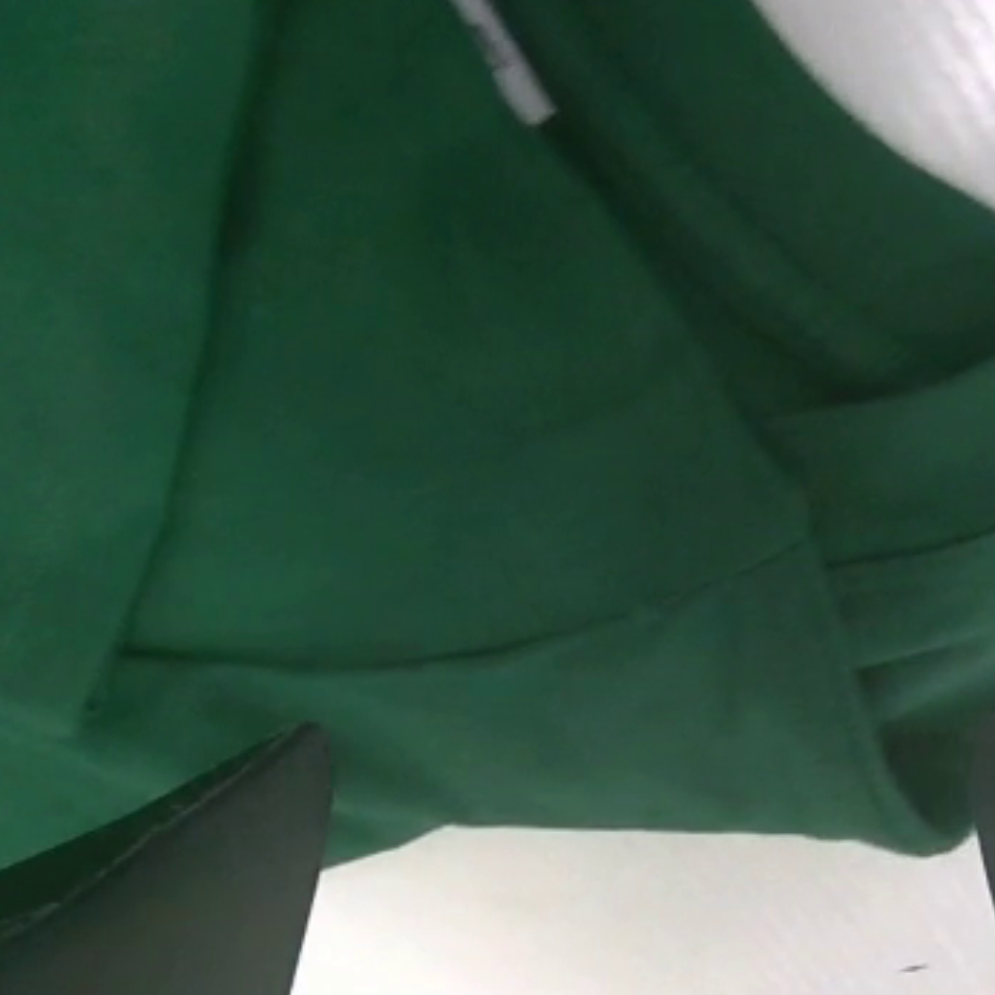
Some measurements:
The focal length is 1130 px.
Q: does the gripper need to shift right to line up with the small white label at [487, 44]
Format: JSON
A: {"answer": false}
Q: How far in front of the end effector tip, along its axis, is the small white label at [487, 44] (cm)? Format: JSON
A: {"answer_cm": 7.3}
